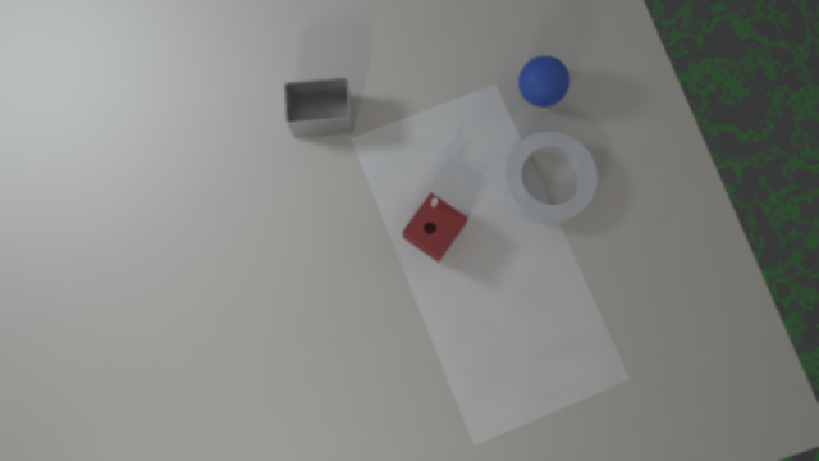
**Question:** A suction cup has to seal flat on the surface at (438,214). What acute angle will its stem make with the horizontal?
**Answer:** 89°.

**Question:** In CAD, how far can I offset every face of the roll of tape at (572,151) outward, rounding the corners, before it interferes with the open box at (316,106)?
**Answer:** 20.2 centimeters.

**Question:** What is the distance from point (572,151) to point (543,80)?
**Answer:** 9.8 centimeters.

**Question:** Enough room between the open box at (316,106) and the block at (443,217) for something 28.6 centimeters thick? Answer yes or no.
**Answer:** No.

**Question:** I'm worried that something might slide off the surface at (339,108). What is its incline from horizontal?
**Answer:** 0°.

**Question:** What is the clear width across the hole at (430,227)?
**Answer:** 1.6 centimeters.

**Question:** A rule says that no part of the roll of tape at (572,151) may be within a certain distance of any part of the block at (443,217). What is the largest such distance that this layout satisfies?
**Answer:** 6.4 centimeters.

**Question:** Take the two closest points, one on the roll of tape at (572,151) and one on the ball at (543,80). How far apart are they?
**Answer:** 3.3 centimeters.

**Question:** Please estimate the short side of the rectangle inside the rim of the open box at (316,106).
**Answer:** 5.0 centimeters.

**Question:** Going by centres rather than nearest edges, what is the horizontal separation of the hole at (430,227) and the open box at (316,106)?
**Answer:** 21.1 centimeters.

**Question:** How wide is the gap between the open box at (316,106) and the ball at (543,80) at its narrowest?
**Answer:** 21.6 centimeters.

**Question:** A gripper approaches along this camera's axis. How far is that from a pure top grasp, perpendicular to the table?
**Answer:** 11°.

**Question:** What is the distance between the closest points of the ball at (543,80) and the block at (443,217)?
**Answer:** 17.3 centimeters.

